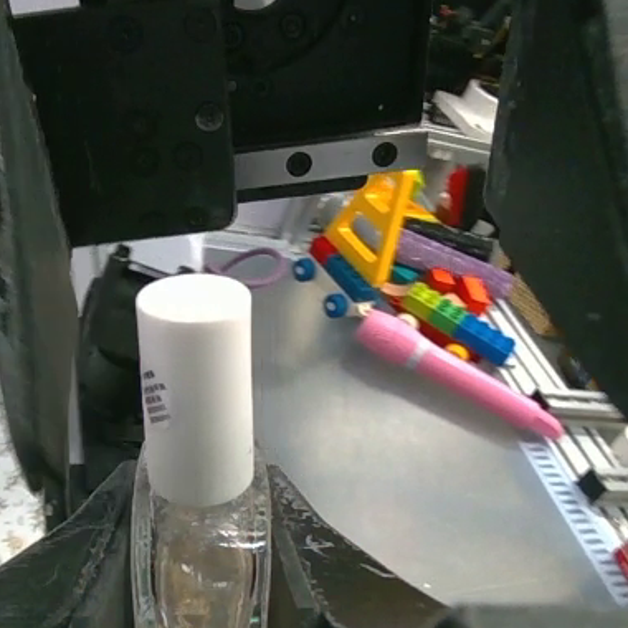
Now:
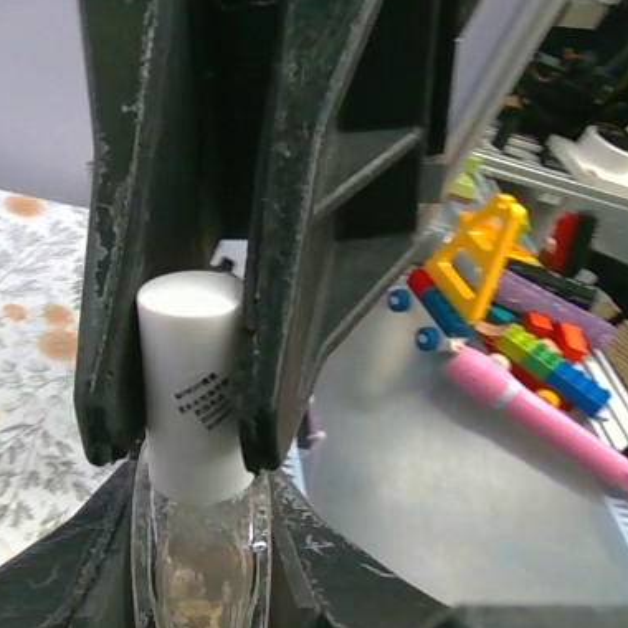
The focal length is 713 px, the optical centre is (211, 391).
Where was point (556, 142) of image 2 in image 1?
[442, 99]
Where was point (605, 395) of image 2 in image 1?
[510, 343]
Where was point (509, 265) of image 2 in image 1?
[408, 224]
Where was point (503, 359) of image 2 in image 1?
[410, 318]
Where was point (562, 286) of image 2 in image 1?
[460, 240]
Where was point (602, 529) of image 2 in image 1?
[519, 474]
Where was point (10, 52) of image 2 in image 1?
out of view
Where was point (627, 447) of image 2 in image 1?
[535, 391]
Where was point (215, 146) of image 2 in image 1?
moved
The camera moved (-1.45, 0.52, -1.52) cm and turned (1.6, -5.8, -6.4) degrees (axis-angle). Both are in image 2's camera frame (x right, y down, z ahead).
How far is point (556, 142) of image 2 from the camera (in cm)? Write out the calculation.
Same point in image 1: (442, 99)
Lens distortion: small
Without the rotation = (442, 99) rotated by (-1.6, 5.8, 6.4) degrees = (553, 143)
Shift in x = 553 - 556 = -3 px, too small to triangulate
Estimated depth ~ 131.0 cm
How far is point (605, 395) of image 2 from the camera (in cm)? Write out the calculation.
Same point in image 1: (510, 343)
Lens distortion: small
Without the rotation = (510, 343) rotated by (-1.6, 5.8, 6.4) degrees = (601, 400)
Shift in y = 400 - 395 = 5 px, too small to triangulate
Estimated depth ~ 74.5 cm
